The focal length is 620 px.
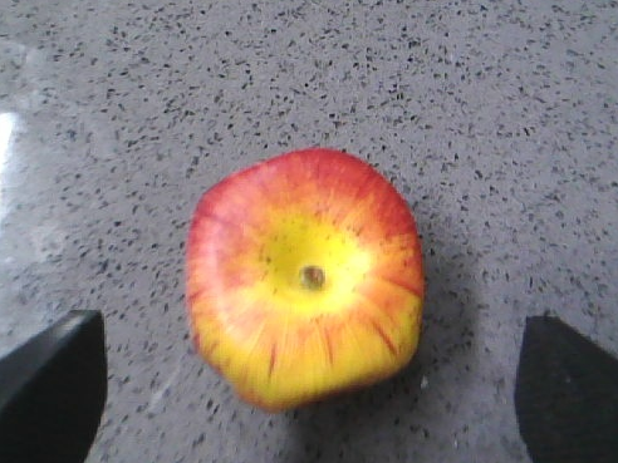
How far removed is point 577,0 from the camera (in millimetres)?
248

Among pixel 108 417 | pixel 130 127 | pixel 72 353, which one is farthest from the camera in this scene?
pixel 130 127

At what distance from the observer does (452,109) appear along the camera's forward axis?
23.3 cm

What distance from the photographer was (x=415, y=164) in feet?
0.743

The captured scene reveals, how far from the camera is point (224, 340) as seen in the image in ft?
0.488

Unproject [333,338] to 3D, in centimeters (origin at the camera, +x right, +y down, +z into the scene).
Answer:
(0.6, 2.5, 14.8)

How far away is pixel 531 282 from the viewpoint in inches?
8.64

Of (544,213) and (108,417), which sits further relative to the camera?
(544,213)

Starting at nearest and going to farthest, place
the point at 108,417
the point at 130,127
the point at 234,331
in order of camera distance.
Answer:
the point at 234,331 < the point at 108,417 < the point at 130,127

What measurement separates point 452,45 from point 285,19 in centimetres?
6.6

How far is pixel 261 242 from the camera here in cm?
15.4

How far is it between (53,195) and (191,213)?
48 millimetres

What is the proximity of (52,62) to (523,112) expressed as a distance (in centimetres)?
17.7

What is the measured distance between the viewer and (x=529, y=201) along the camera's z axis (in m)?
0.226

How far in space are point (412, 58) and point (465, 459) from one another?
5.71 inches

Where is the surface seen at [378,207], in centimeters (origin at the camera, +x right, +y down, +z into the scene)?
(1.8, -0.6, 15.6)

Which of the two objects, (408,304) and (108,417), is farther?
(108,417)

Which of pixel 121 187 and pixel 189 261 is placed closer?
pixel 189 261

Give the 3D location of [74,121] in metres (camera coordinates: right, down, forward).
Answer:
(-0.084, -0.040, 0.223)

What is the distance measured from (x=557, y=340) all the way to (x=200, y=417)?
13.4 centimetres

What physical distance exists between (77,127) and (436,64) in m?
0.136

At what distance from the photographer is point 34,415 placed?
0.088 m

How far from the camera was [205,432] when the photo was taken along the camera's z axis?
20.2 cm
